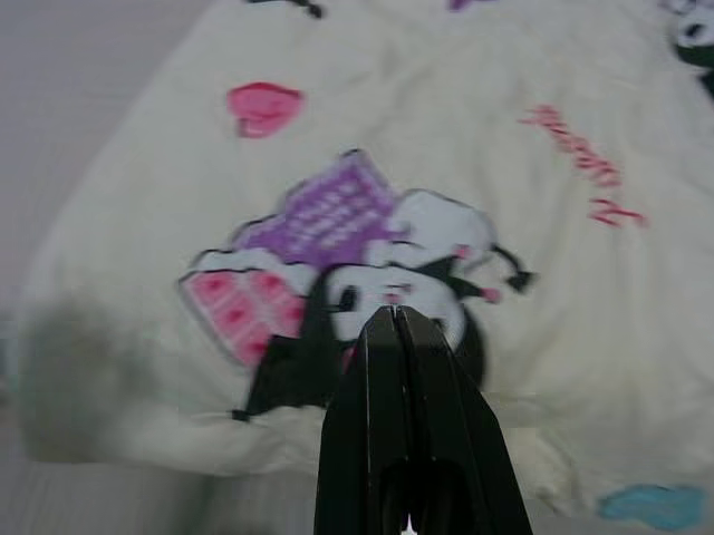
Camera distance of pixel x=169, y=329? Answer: Depth: 346 millimeters.
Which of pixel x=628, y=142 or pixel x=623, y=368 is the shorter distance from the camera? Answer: Pixel x=623, y=368, I think.
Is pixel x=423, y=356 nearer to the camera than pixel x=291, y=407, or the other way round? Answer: Pixel x=423, y=356 is nearer the lens.
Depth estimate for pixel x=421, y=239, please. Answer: 344 millimeters, roughly.
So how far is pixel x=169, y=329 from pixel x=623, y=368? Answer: Straight line: 324 millimeters.
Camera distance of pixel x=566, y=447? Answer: 325 millimeters from the camera.
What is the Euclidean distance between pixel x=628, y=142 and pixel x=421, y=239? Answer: They're about 194 millimeters apart.
